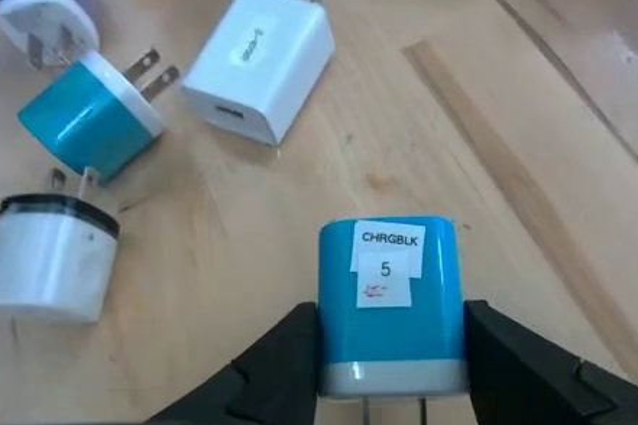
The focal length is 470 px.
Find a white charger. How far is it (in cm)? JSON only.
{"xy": [258, 64], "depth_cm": 15.7}
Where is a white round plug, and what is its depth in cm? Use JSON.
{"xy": [48, 258], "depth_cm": 14.0}
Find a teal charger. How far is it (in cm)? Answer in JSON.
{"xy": [87, 114], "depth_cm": 15.5}
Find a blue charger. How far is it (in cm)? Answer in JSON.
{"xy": [388, 304], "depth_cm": 10.3}
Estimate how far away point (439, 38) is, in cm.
18.1
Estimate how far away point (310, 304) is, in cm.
10.5
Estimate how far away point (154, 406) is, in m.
0.146
